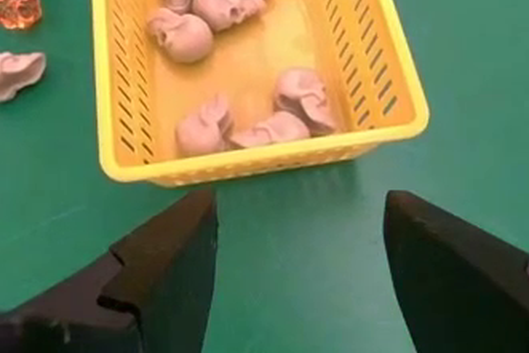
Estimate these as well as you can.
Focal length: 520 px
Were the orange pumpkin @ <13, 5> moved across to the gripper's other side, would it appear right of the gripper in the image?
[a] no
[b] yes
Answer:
b
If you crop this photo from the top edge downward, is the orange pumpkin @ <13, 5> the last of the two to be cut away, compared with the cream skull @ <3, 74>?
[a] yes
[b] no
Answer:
b
